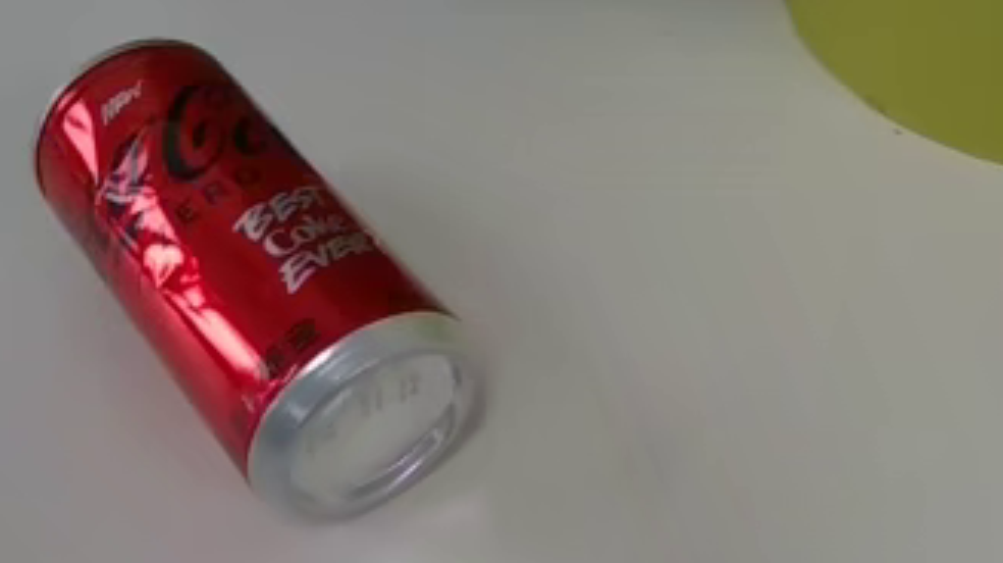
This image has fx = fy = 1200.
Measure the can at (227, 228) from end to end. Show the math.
True size ~ 11.3 cm
Endpoints: (105, 58), (411, 486)
Size in pixels = sqrt((411 - 105)**2 + (486 - 58)**2) = 526 px
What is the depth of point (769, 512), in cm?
25.7
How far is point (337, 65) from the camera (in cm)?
33.7
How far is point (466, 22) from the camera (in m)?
0.348
